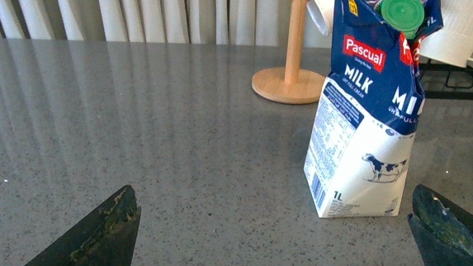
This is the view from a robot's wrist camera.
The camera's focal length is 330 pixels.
The horizontal direction the wooden stand at pixel (291, 84) must move in the image to reach the green cap at pixel (401, 10) is right.
the wooden stand at pixel (291, 84) is the destination; in depth from the camera, the green cap at pixel (401, 10) goes farther
Vertical direction of the wooden stand at pixel (291, 84) from the green cap at pixel (401, 10) in the frame: down
